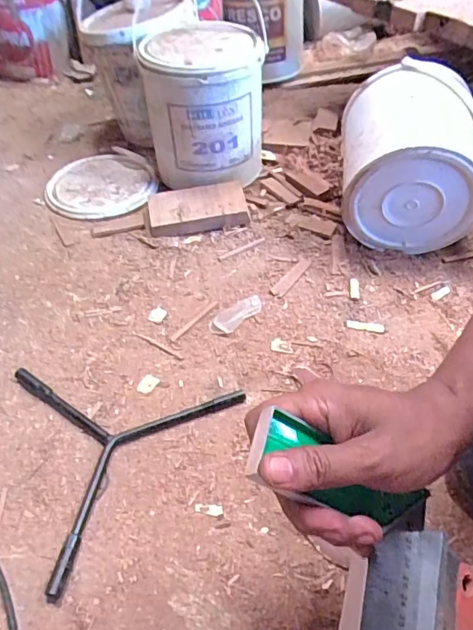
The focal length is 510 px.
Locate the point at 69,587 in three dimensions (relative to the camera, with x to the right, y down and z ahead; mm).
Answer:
(-139, 227, 421)

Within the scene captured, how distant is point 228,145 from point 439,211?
1.046 feet

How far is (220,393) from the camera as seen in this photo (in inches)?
21.71

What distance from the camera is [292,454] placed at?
260 mm

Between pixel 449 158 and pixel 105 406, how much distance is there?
481 mm

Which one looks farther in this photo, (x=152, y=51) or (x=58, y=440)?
(x=152, y=51)

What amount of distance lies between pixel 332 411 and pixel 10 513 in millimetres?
347

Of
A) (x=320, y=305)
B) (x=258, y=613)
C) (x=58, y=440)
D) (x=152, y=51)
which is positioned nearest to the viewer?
(x=258, y=613)

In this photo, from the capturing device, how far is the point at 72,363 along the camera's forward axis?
0.590m

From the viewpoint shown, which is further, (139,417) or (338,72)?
(338,72)

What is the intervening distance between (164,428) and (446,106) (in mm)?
541

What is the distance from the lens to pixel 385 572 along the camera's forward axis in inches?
10.96

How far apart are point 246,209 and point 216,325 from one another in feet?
0.725

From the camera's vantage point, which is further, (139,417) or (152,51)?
(152,51)

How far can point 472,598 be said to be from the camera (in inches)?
11.29

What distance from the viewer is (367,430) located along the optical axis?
0.270 metres

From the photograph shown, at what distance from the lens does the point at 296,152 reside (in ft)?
2.921

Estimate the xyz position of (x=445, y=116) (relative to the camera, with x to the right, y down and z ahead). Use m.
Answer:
(0.274, -0.261, 0.663)

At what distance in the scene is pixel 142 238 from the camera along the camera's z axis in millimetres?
746

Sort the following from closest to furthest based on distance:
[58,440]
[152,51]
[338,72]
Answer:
1. [58,440]
2. [152,51]
3. [338,72]

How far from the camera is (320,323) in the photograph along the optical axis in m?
0.628

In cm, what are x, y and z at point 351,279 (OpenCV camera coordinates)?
(15.2, -4.7, 67.3)

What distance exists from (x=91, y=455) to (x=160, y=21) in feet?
2.183
